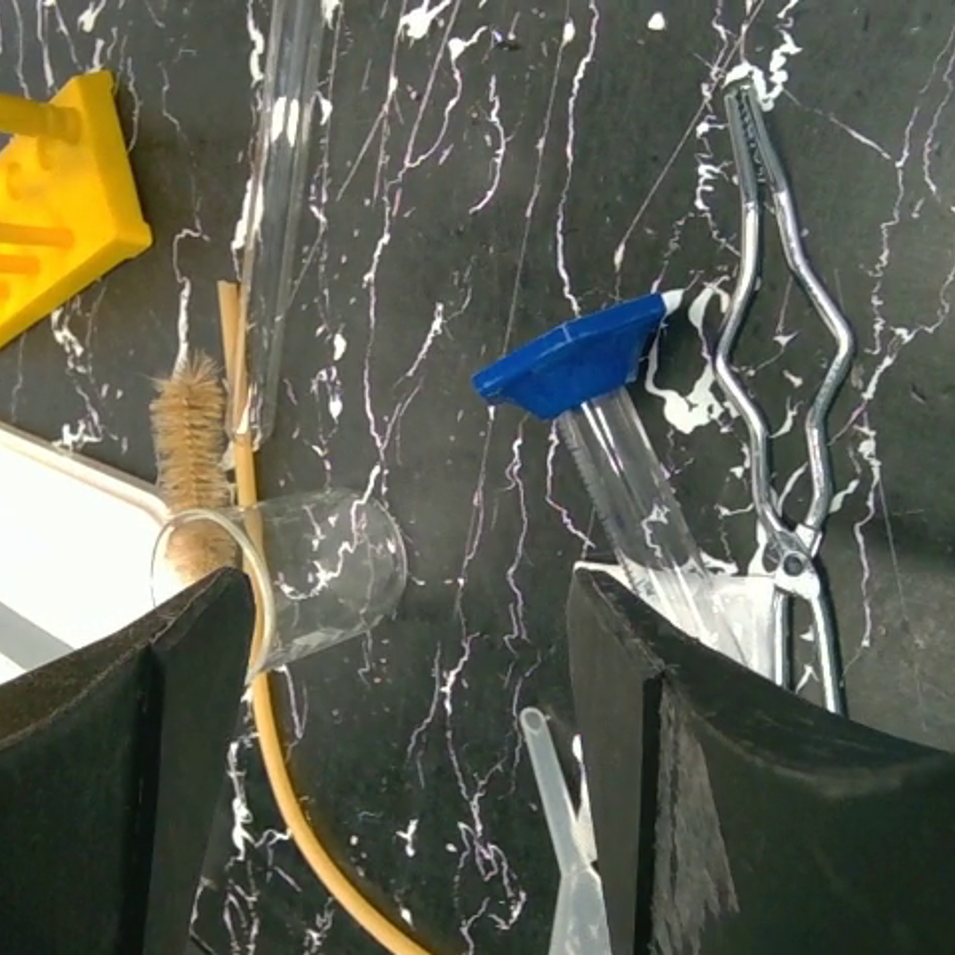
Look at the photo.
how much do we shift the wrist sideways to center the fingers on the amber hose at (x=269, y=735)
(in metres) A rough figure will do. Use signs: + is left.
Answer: 0.07
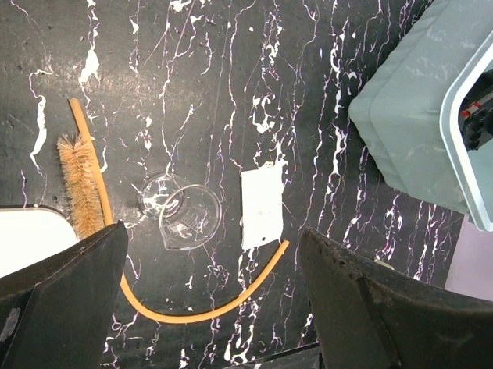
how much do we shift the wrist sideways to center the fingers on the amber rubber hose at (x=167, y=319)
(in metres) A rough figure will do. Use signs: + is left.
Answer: 0.05
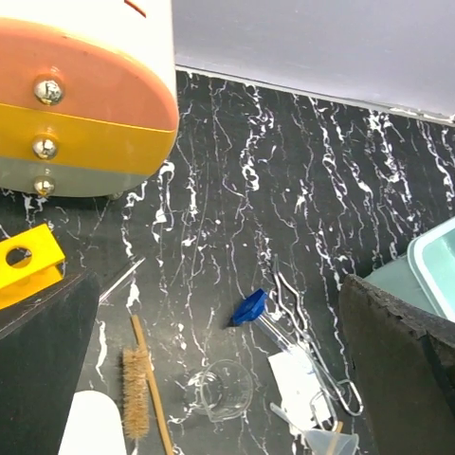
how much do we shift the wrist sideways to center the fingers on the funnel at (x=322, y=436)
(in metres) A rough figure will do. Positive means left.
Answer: -0.13
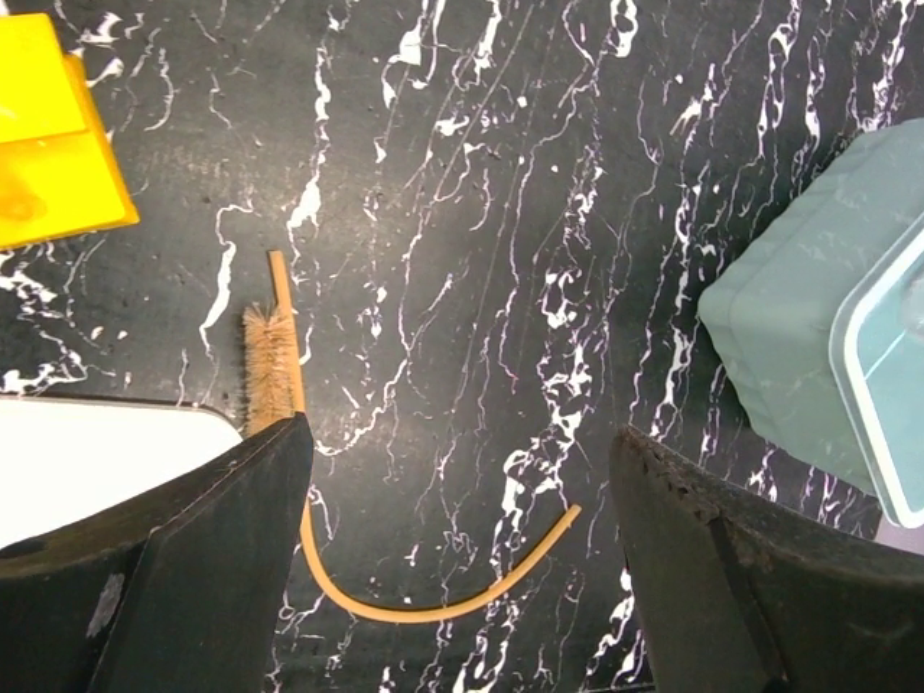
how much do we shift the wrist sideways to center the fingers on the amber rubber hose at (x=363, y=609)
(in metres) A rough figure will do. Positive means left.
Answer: 0.07
